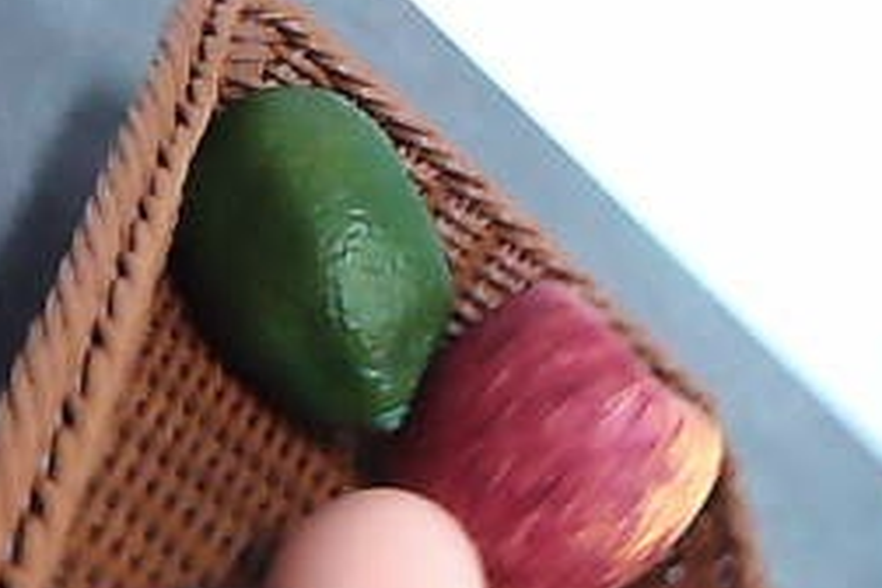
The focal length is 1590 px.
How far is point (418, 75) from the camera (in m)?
0.66
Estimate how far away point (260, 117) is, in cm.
36.5
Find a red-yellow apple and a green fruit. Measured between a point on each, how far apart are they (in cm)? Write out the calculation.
Red-yellow apple: at (561, 453), depth ≈ 35.2 cm
Green fruit: at (316, 257), depth ≈ 35.1 cm
Offset in the image plane ≈ 7.0 cm
Depth offset = 35.2 − 35.1 = 0.1 cm
Straight-line distance = √(offset in the image plane² + depth offset²) = √(7.0² + 0.1²) = 7.0 cm
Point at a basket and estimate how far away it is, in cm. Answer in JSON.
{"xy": [75, 460], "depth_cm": 21.7}
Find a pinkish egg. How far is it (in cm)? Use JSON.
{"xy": [386, 579], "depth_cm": 29.7}
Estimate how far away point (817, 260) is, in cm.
78.3
